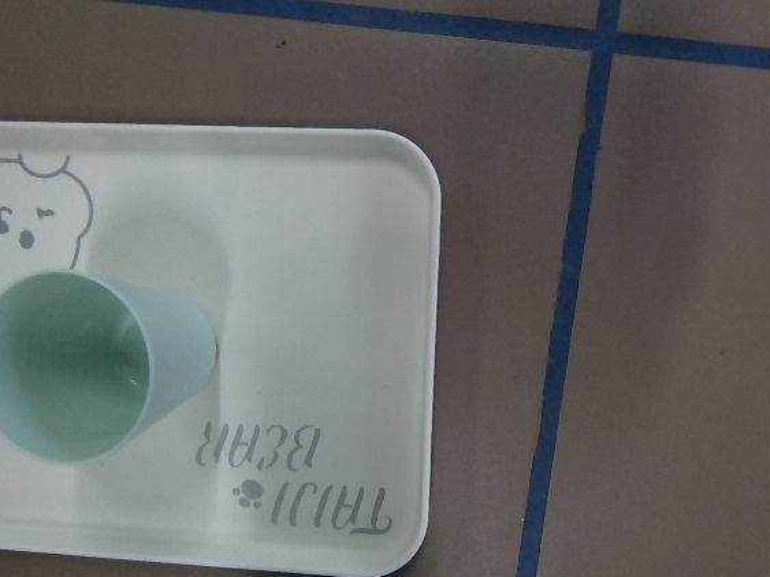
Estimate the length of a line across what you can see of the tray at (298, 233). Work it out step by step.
True size ≈ 22.3 cm
Edges: (210, 564), (221, 127)
Size in pixels = sqrt((221 - 210)^2 + (564 - 127)^2) = 437 px
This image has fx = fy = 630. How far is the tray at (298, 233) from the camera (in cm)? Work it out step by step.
Distance from the camera = focal length * true size / size in pixels = 630 * 22.3 / 437 = 32.1 cm
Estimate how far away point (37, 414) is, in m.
0.265
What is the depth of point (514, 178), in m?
0.312
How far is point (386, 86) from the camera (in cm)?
31.4
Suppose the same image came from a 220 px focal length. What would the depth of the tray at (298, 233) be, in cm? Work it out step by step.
Distance from the camera = focal length * true size / size in pixels = 220 * 22.3 / 437 = 11.2 cm
